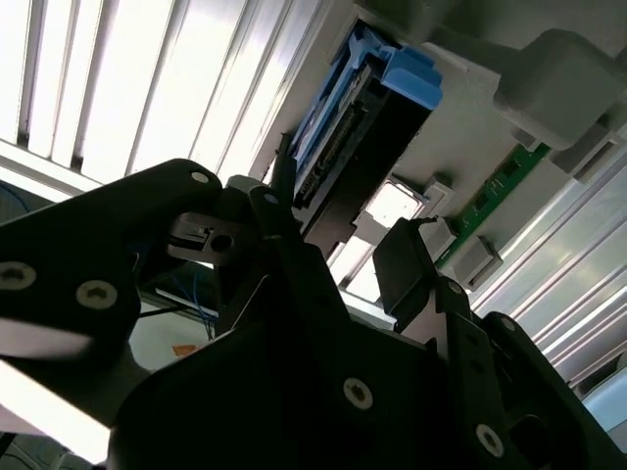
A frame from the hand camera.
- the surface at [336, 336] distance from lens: 7.2 cm
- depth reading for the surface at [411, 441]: 6.7 cm
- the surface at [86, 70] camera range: 25.5 cm
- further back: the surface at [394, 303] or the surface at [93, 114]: the surface at [93, 114]
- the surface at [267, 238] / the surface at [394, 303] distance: 5.7 cm
